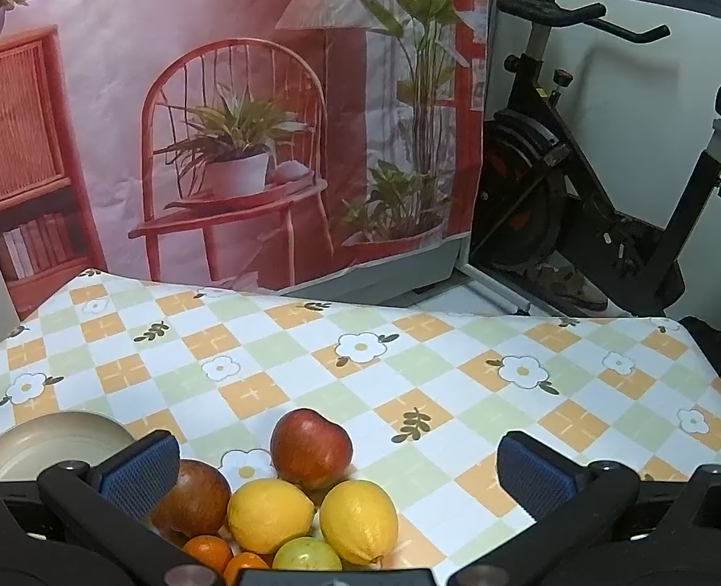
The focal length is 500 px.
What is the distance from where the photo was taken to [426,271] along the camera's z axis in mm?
1463

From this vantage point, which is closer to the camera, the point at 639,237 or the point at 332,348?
the point at 332,348

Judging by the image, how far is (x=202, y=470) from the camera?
0.330m

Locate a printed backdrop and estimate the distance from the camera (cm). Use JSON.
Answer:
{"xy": [204, 72], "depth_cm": 85.1}

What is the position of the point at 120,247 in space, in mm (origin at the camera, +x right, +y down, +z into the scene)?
(-474, -93, 904)

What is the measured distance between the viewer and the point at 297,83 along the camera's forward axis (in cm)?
97.5

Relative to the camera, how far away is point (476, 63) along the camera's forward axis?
121.3 cm

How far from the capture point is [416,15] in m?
1.055

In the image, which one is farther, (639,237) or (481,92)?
(481,92)

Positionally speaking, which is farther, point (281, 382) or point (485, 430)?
point (281, 382)

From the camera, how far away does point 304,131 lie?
1.038 m

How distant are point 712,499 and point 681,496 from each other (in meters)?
0.011

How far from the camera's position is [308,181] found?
110.1 centimetres

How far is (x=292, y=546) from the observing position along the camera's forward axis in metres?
0.295

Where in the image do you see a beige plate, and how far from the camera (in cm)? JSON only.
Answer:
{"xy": [52, 444], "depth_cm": 39.2}

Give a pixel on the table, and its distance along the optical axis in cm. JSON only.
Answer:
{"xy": [472, 366], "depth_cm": 52.0}

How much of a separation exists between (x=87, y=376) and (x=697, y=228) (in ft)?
4.962

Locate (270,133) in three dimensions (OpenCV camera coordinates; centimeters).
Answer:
(-18.5, -33.4, 99.4)

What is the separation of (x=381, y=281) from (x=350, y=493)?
3.481 feet

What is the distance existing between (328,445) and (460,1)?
1.165 metres

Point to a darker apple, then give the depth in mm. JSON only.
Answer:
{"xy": [191, 498], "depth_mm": 313}

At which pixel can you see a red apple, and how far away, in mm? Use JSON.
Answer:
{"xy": [310, 448], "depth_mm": 360}

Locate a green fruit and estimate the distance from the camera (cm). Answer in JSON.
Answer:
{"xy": [307, 554], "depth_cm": 28.8}
